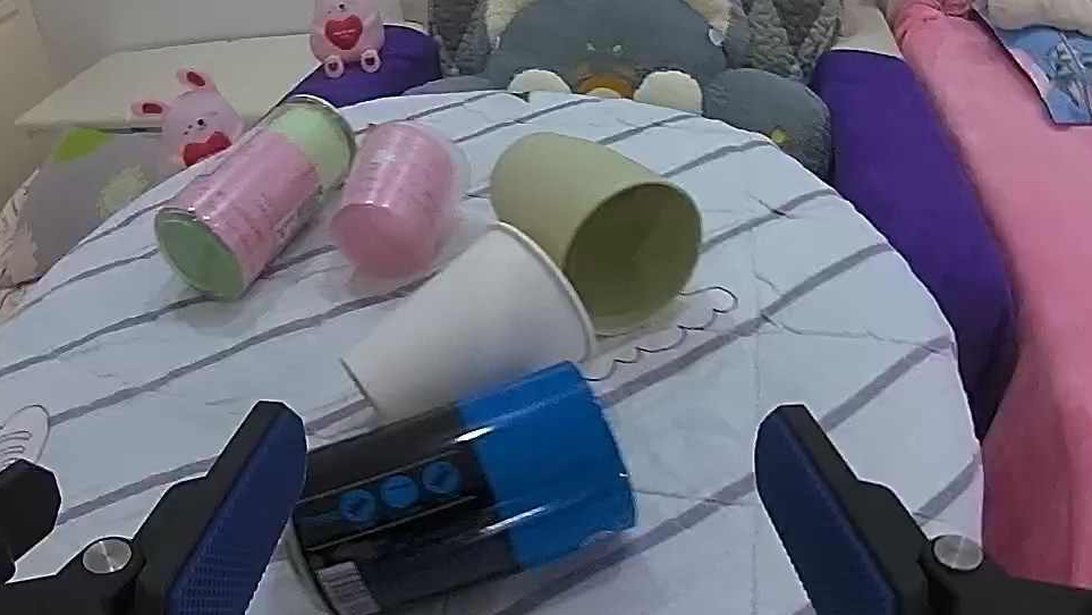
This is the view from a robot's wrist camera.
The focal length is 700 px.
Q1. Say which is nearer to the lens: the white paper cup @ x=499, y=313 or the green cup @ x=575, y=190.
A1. white paper cup

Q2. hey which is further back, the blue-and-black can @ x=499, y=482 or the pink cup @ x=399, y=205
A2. pink cup

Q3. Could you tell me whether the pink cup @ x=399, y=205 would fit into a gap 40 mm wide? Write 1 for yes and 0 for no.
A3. 0

